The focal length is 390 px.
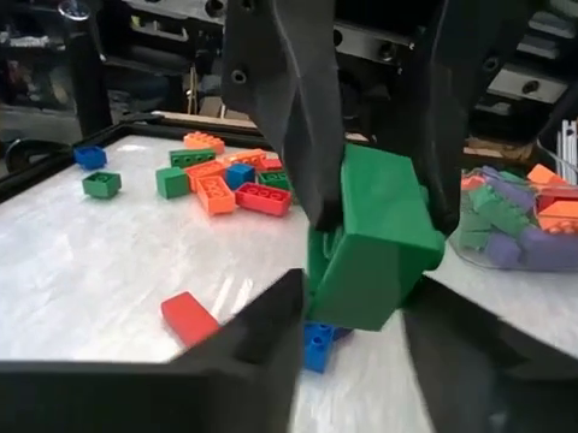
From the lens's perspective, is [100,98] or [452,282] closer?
[452,282]

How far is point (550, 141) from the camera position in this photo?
57.3cm

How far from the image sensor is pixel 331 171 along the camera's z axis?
0.298ft

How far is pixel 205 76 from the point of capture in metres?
0.156

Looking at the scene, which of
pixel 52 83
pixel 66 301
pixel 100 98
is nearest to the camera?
pixel 66 301

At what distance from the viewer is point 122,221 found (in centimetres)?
45.5

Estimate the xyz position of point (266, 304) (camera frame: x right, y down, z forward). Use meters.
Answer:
(-0.005, 0.019, 0.082)

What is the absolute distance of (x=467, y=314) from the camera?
0.073 meters

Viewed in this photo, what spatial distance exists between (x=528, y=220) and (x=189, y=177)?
400 mm

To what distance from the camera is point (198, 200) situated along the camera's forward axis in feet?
1.673

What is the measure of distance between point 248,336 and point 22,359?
0.294m

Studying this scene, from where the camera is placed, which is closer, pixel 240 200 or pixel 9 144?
pixel 240 200

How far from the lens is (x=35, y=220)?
448 mm

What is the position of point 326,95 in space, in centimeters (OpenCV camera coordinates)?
(1.0, -3.1, 10.0)

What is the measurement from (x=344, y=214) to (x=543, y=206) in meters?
0.391

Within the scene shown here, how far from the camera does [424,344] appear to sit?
0.084m

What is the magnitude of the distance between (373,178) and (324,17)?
52 mm

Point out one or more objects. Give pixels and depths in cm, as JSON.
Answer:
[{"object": "green block", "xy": [370, 248], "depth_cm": 7.9}]
